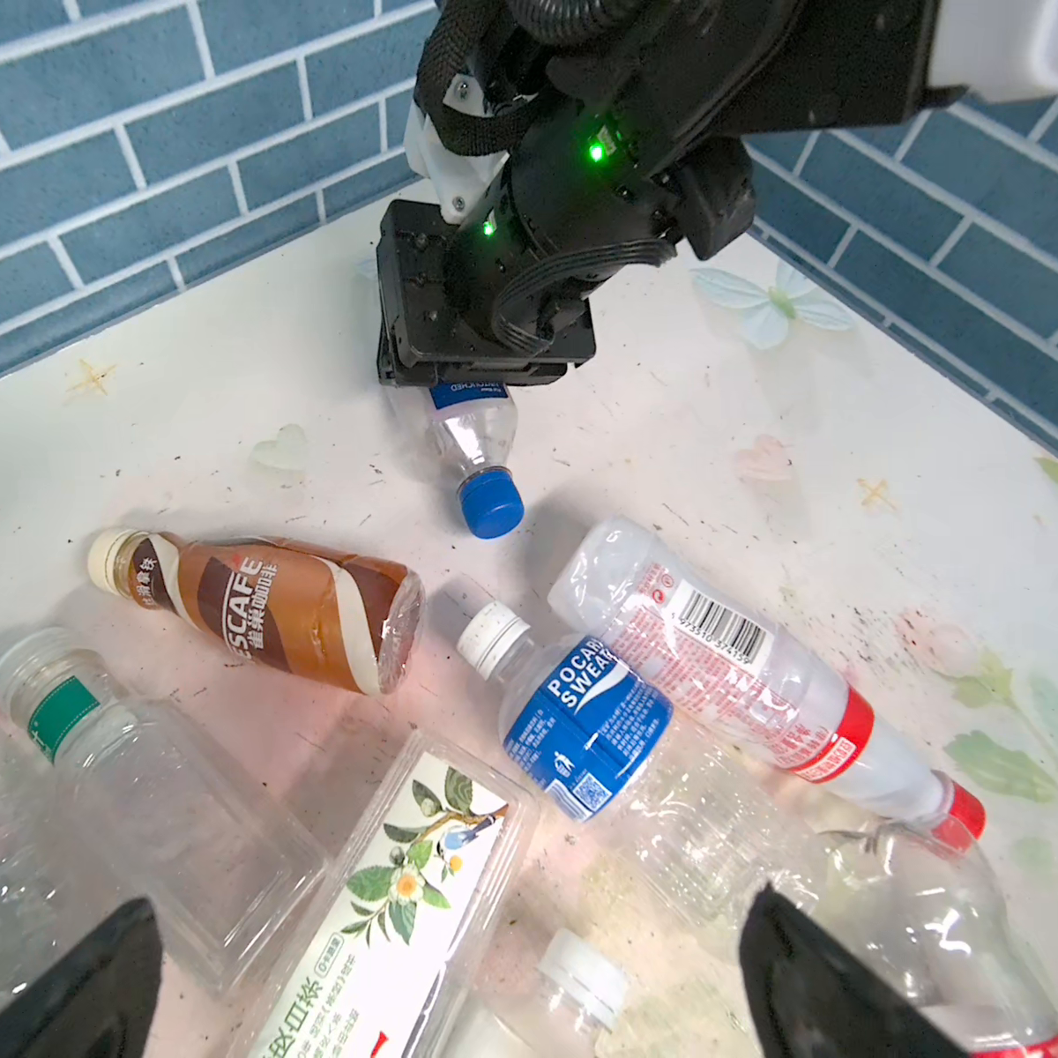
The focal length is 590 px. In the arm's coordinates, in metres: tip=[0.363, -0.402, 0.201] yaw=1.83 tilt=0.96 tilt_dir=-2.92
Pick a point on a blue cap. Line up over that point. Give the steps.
Blue cap: at (492, 505)
Spot straight below the gripper: (423, 922)
Gap right in the picture ≈ 0.036 m
Gap up in the picture ≈ 0.182 m
Picture right, in the arm's axes = (cos(yaw), sin(yaw)) = (cos(1.83), sin(1.83)) = (-0.256, 0.967)
Picture up, in the arm's axes = (-sin(yaw), cos(yaw)) = (-0.967, -0.256)
Move = gap right * picture right + gap up * picture up = 0.036 * (-0.256, 0.967) + 0.182 * (-0.967, -0.256) = (-0.185, -0.012) m
Target = tip + move = (0.363, -0.402) + (-0.185, -0.012) = (0.178, -0.414) m
Distance to move = sqrt((-0.185)^2 + (-0.012)^2) = 0.185 m
Lined up already (within 0.02 m)? 0.185 >= 0.02, so no
